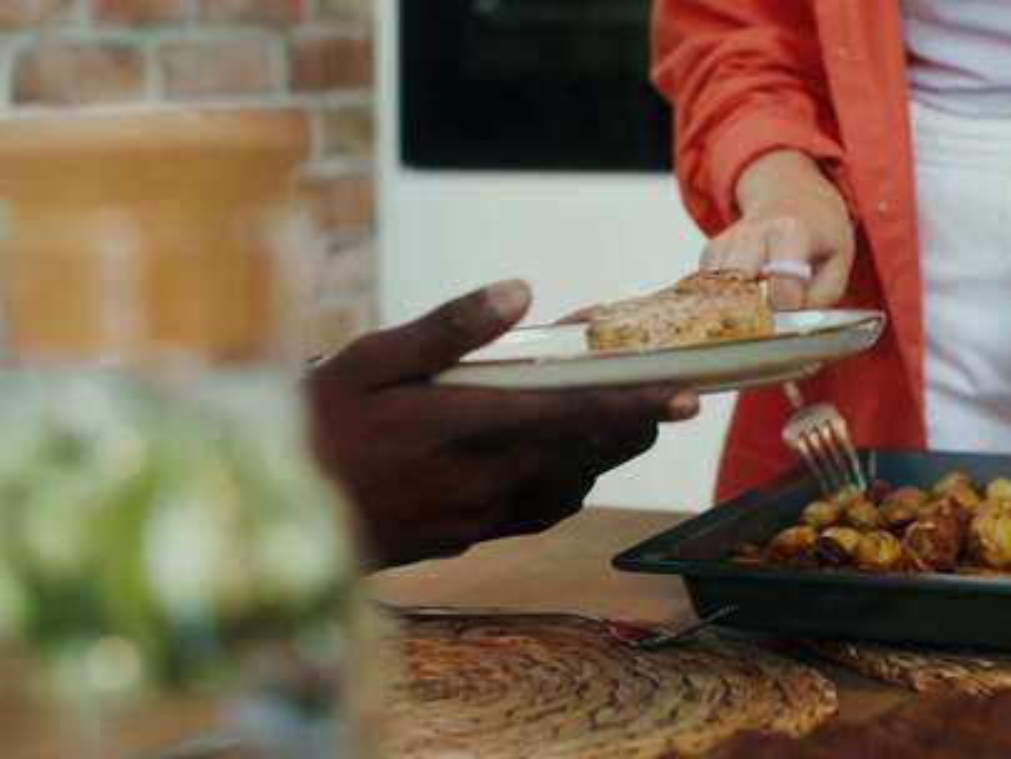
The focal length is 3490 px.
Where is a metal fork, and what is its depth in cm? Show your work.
Pixel: (567, 617)
Edge pixels: (375, 602), (737, 610)
Span in pixels = sqrt((737 - 375)^2 + (610 - 602)^2) = 362 px
Physical span: about 18.8 cm
Distance from the camera = focal length * physical span / span in pixels = 3490 * 18.8 / 362 = 181.2 cm
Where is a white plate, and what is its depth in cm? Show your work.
Pixel: (672, 365)
Edge pixels: (438, 380), (877, 340)
Span in pixels = sqrt((877 - 438)^2 + (380 - 340)^2) = 441 px
Physical span: about 22.2 cm
Distance from the camera = focal length * physical span / span in pixels = 3490 * 22.2 / 441 = 175.7 cm
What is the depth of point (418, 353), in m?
1.575
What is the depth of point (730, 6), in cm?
243.2
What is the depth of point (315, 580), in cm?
111.0
